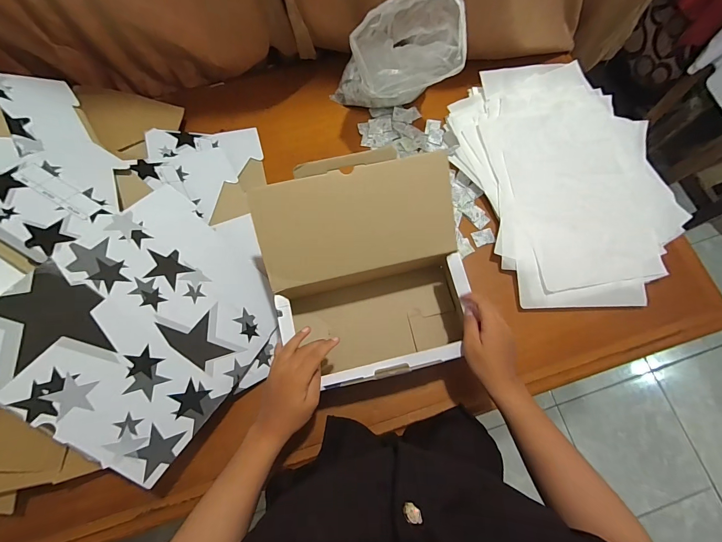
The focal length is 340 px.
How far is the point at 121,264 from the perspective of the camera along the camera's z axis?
0.450 metres

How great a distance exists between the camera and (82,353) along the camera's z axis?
412mm

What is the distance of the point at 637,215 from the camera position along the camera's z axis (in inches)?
23.74

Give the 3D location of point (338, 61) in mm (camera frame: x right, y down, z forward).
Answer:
(-49, -453, 734)

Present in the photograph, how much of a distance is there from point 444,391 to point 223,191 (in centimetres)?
51.9

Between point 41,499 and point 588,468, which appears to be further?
point 41,499

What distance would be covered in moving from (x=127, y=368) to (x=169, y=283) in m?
0.120

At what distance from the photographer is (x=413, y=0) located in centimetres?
46.4

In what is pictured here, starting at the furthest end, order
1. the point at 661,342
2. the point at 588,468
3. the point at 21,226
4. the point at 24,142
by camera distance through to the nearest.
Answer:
the point at 661,342 > the point at 24,142 > the point at 21,226 > the point at 588,468

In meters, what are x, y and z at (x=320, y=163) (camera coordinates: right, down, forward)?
(-0.053, -0.141, 0.443)

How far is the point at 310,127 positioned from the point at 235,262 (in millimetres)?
335

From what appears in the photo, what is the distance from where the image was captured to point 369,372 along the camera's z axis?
1.534 ft

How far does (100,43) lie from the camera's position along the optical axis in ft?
1.886

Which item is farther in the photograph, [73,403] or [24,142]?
[24,142]

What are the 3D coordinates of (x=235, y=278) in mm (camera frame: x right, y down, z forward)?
(-202, 11, 544)

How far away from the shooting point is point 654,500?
3.772 feet

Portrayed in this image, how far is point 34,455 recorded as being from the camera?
17.60 inches

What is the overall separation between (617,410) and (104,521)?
4.926 feet

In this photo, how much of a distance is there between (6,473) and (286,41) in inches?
31.45

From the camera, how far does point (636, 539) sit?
31.8 centimetres

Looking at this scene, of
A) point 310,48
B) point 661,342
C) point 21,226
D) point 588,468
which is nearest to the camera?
point 588,468

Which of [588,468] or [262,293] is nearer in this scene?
[588,468]

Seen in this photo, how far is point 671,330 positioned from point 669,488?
992mm
